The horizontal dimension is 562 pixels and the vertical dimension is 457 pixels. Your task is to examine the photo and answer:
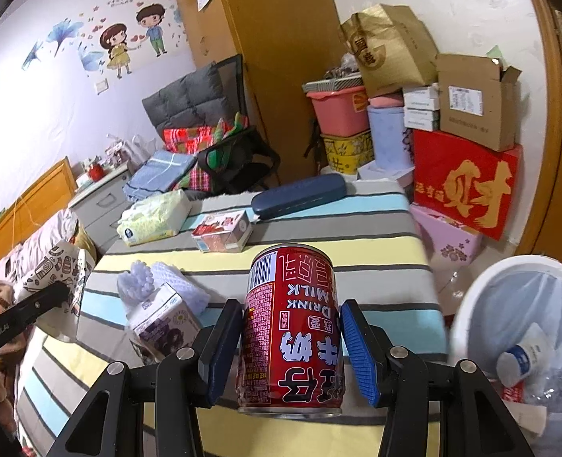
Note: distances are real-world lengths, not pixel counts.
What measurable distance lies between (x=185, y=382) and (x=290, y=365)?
0.039 meters

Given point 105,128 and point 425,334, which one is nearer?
point 425,334

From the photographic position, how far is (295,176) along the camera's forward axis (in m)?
1.102

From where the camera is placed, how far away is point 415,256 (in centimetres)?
22.8

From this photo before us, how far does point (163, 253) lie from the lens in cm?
36.0

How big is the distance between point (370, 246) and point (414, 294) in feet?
0.260

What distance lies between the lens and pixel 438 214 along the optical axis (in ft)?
2.487

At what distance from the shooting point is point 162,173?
82.0cm

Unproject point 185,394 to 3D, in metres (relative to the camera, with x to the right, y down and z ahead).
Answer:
(-0.027, 0.046, 0.053)

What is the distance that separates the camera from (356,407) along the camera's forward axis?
0.130 m

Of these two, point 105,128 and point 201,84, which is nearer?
point 201,84

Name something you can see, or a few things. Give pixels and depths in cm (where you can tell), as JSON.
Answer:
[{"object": "purple carton", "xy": [162, 323], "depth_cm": 16.0}, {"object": "red-white carton", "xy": [223, 230], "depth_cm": 30.2}, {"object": "red milk drink can", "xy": [292, 327], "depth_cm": 9.0}, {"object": "pink tub", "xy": [340, 109], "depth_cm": 83.5}, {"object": "dark blue case", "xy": [297, 196], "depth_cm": 35.0}, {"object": "white bin", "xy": [533, 299]}]

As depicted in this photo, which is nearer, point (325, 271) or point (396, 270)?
point (325, 271)

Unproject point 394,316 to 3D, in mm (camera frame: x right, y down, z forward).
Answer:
(96, 73, 182)

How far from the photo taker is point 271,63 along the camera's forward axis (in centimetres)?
80.9

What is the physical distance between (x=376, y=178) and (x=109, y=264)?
2.850 ft

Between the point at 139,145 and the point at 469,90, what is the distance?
153.3 cm

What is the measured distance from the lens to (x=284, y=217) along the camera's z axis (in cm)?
35.2
